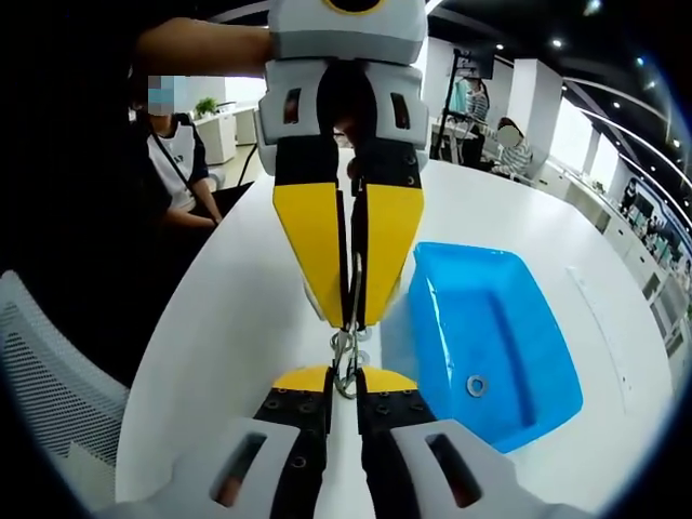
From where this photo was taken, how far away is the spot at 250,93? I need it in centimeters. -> Close to 304.2 cm.
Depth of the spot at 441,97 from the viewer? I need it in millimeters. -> It's roughly 2885 mm from the lens.
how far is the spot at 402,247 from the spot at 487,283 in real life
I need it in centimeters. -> Around 19.2 cm, point to point.
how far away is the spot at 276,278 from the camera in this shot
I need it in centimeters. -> About 21.7 cm from the camera.
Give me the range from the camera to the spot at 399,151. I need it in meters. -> 0.077 m from the camera.
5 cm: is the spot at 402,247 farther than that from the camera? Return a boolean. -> True
